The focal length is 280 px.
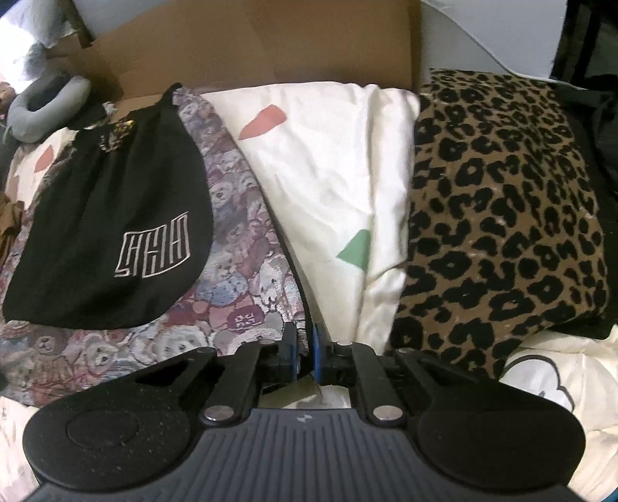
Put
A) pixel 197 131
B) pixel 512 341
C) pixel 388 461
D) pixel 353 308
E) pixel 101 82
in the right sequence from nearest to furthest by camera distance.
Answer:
1. pixel 388 461
2. pixel 512 341
3. pixel 353 308
4. pixel 197 131
5. pixel 101 82

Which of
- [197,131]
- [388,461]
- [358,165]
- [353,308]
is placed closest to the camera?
[388,461]

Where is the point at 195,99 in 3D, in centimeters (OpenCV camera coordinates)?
(-16.8, -24.7, 36.5)

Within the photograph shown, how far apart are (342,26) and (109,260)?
0.42 m

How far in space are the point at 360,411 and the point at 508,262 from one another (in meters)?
0.18

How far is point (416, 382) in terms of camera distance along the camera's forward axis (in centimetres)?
6.9

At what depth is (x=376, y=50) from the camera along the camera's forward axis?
307mm

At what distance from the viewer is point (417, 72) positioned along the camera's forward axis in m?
0.32

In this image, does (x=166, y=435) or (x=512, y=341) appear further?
(x=512, y=341)

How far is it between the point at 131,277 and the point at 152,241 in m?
0.05

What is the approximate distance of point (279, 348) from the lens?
0.330ft

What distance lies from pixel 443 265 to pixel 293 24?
0.38 m

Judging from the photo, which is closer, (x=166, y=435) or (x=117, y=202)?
(x=166, y=435)

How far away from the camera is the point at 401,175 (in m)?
0.27

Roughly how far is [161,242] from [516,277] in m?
0.33

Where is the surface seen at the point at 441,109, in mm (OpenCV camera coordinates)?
(122, -137, 212)

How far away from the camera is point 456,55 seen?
270 millimetres

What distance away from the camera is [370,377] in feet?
0.24

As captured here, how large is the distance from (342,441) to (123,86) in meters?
0.88

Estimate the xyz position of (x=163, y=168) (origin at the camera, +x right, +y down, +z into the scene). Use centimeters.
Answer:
(-19.0, -12.5, 34.0)

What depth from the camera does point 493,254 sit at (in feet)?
0.58

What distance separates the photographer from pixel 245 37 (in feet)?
1.18

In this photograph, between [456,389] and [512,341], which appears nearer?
[456,389]
